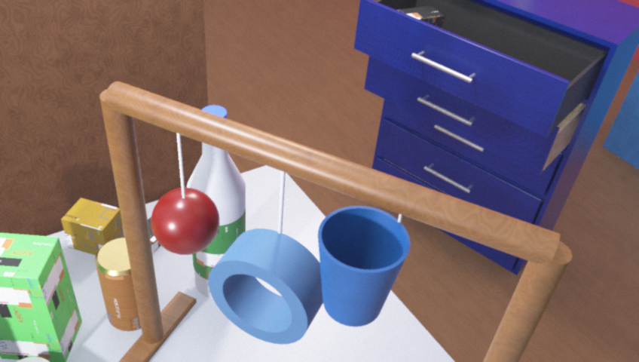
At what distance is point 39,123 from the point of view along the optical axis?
1.19 metres

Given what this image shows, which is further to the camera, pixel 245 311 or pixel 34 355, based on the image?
pixel 34 355

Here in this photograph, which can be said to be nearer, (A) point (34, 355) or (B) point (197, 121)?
(B) point (197, 121)

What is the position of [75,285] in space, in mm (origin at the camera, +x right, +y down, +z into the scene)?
(-356, 152, 876)

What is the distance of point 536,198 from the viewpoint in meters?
1.70

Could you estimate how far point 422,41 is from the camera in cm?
144.1

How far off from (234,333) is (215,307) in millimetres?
54

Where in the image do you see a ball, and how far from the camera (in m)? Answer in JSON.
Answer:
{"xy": [184, 221], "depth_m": 0.599}

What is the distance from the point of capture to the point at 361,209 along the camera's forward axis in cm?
51.3

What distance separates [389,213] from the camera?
2066 millimetres

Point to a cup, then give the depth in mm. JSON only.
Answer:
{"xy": [361, 250], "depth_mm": 536}

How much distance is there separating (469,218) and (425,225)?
159.8 centimetres

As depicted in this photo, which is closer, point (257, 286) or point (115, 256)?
point (257, 286)

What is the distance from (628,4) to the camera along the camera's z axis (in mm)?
1572

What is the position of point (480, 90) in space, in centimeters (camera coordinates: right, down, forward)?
(37.5, -21.0, 139.9)

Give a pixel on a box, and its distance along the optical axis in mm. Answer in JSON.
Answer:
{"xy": [92, 225], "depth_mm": 884}

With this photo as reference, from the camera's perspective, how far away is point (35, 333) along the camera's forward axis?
2.423 feet

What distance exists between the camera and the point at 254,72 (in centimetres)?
271.7

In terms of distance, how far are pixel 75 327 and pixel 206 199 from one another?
0.33 m

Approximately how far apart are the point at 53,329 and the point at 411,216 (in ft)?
1.63
